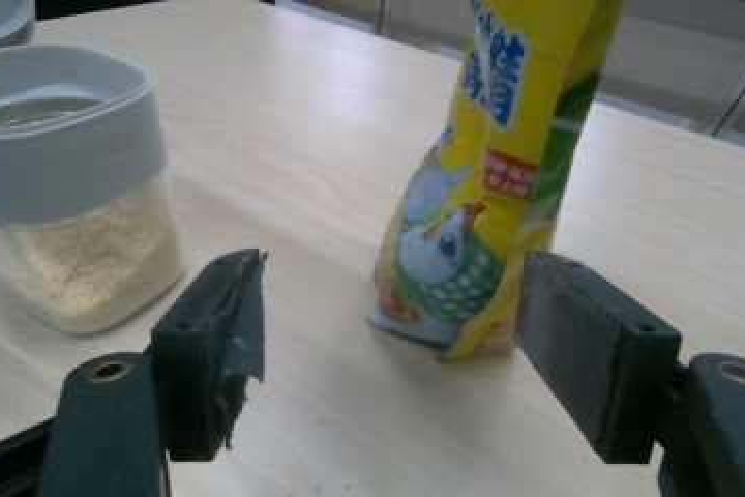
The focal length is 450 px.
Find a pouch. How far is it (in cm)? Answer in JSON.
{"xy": [491, 197], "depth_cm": 13.1}
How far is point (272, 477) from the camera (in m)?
0.167
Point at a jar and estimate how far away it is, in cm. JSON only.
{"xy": [67, 197], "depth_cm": 15.7}
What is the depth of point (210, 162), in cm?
32.8
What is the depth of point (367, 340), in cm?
21.9
